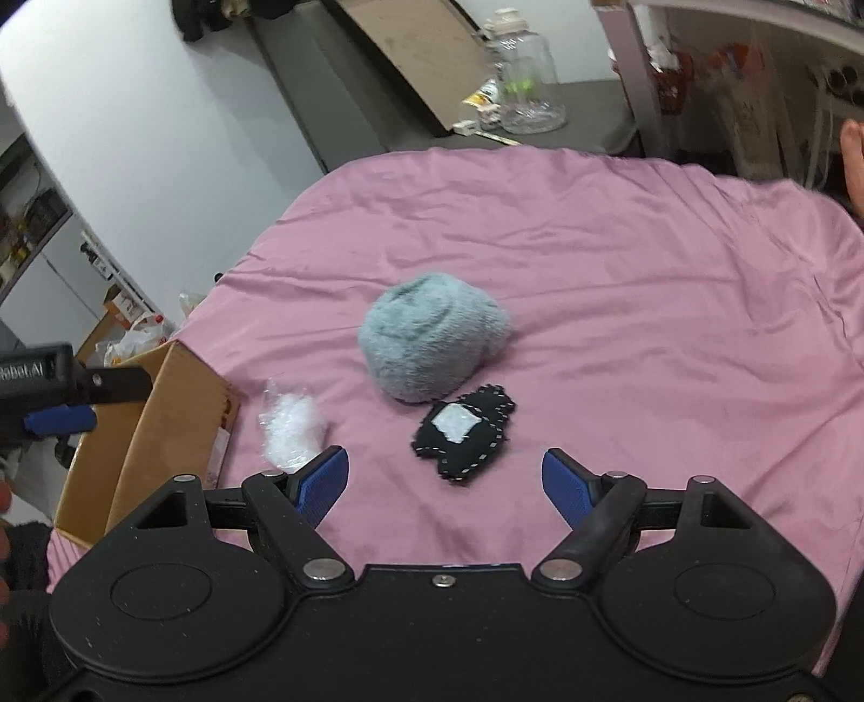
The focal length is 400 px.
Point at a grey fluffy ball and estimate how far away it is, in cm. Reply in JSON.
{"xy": [433, 328], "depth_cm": 24.4}
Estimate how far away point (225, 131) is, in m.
1.199
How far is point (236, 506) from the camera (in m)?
0.081
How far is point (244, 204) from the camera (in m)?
1.386
